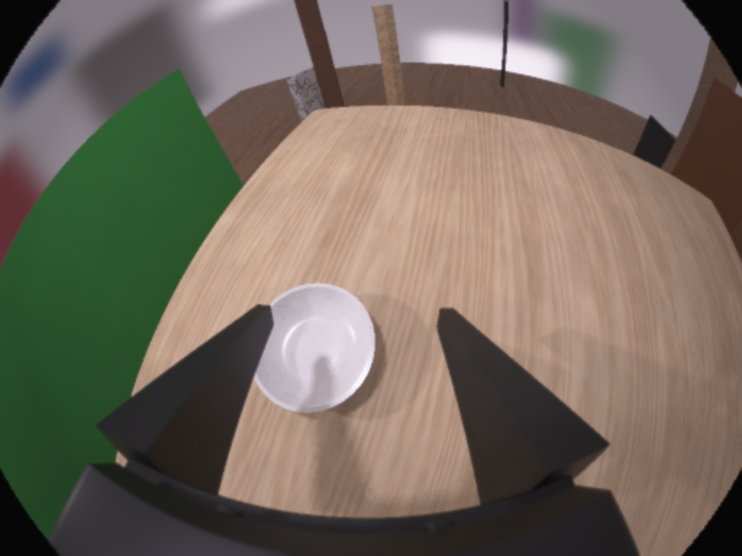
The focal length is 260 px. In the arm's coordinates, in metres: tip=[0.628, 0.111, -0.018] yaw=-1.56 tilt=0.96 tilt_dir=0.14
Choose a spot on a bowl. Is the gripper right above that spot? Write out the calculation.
Bowl: pixel (316, 348)
Spot straight below the gripper: (367, 340)
Offset right in the picture: about -0.037 m
Offset up in the picture: about -0.002 m
Picture right, in the arm's axes = (cos(yaw), sin(yaw)) = (cos(-1.56), sin(-1.56)) = (0.011, -1.000)
Picture up, in the arm's axes = (-sin(yaw), cos(yaw)) = (1.000, 0.011)
Move = offset right * picture right + offset up * picture up = -0.037 * (0.011, -1.000) + (-0.002) * (1.000, 0.011) = (-0.002, 0.037) m
Goal = tip + move = (0.628, 0.111) + (-0.002, 0.037) = (0.626, 0.148) m
Distance to move = sqrt((-0.002)^2 + 0.037^2) = 0.037 m
Lined up (within 0.02 m)? 0.037 >= 0.02, so no
